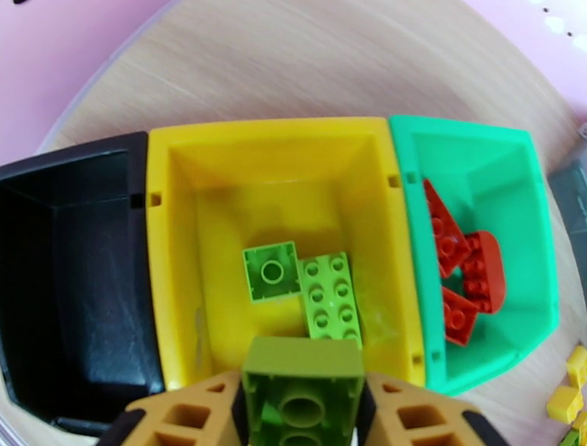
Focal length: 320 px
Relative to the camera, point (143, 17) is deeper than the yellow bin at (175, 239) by 13 centimeters.
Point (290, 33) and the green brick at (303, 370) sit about 27 centimeters from each other.
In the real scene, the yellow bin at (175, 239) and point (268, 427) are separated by 9 centimeters, point to point.
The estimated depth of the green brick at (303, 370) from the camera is 7 centimeters.
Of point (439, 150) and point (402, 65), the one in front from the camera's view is point (439, 150).
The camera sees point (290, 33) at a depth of 25 centimeters.
